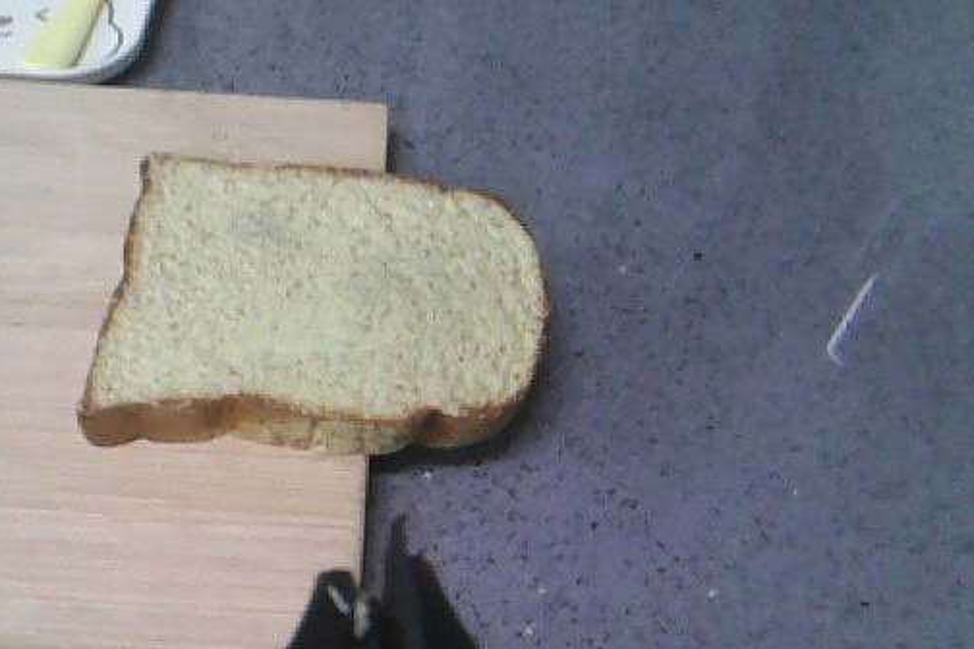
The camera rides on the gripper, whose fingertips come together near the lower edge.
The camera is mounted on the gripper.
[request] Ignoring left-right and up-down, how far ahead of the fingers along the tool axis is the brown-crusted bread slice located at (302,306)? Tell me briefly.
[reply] Approximately 19.5 cm.
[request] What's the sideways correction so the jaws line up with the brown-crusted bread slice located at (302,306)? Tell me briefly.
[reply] I'd say 2.3 cm to the left.
